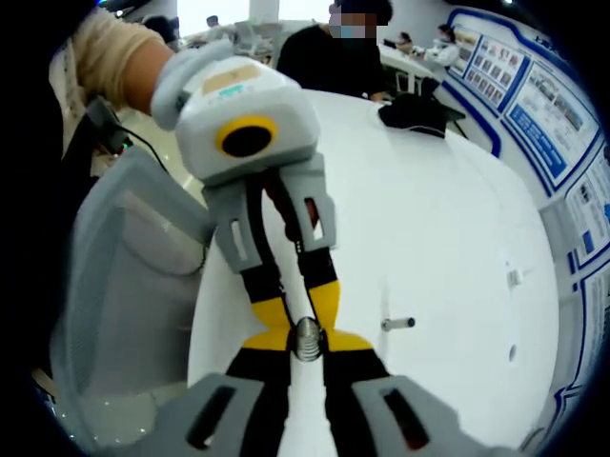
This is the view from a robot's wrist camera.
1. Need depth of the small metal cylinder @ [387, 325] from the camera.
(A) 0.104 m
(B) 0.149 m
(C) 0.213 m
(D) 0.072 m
C
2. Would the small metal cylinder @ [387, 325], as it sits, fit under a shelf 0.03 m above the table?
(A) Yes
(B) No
B
